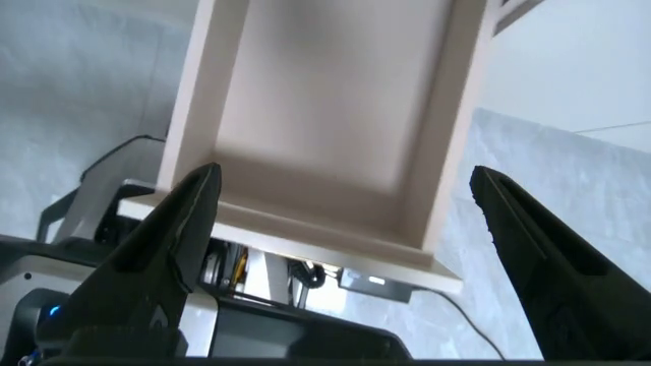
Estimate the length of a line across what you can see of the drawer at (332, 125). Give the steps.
True size: about 35.7 cm
Endpoints: (176, 103), (464, 144)
Apparent size = sqrt((464 - 176)^2 + (144 - 103)^2) = 291 px
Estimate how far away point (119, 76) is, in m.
0.856
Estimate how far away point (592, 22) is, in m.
0.356
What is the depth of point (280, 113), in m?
0.541
